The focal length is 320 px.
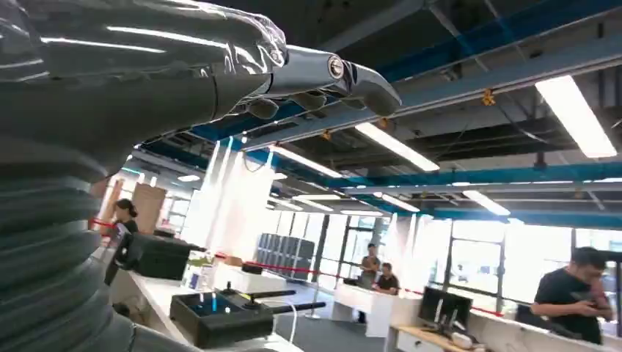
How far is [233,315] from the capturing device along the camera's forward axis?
0.50 m

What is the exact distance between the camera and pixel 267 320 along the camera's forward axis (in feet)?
1.72
